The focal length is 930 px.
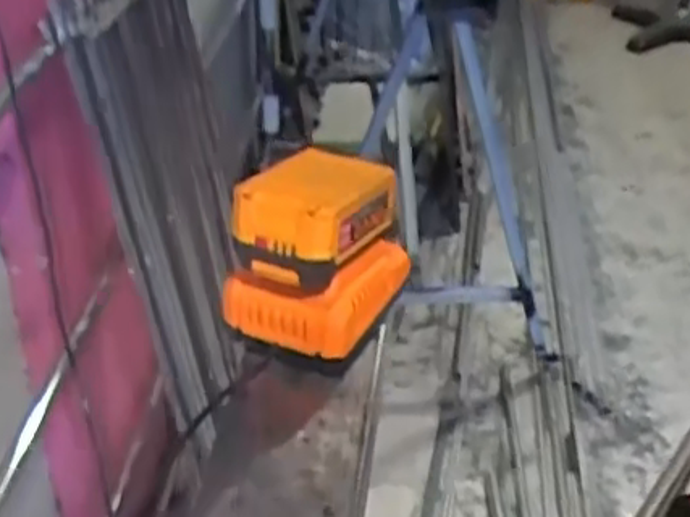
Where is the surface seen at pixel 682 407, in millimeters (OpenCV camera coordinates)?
(705, 312, 1974)

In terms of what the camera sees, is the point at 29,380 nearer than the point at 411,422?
Yes

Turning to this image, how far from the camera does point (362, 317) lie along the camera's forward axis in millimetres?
638

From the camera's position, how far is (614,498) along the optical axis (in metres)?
1.743

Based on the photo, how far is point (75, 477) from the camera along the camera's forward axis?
134.4 cm

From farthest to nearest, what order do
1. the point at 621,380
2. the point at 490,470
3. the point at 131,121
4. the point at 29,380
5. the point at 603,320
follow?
the point at 603,320 > the point at 621,380 > the point at 490,470 > the point at 29,380 > the point at 131,121

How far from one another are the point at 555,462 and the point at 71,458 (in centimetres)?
95.0

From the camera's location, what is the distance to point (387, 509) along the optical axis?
5.502 ft

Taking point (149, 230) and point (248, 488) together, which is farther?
point (149, 230)

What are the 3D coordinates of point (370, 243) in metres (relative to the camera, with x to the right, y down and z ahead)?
(0.018, -0.011, 0.650)

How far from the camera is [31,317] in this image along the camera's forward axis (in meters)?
1.151

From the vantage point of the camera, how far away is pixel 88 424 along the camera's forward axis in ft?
4.306

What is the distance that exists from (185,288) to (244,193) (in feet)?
1.985

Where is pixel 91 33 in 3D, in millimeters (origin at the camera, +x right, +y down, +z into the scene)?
(-255, -226, 930)

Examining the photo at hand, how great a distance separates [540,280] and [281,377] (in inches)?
70.21

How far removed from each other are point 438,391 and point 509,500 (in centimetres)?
33.4

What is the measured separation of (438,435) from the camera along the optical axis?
190.7 centimetres

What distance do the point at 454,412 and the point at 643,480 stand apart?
1.298 ft

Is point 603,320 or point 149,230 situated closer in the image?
point 149,230

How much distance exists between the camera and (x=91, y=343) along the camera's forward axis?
1.234m

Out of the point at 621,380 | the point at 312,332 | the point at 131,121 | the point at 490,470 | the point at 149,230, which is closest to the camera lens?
the point at 312,332

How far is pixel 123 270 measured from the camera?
3.746 feet

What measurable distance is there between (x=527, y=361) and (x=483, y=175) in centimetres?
96.6
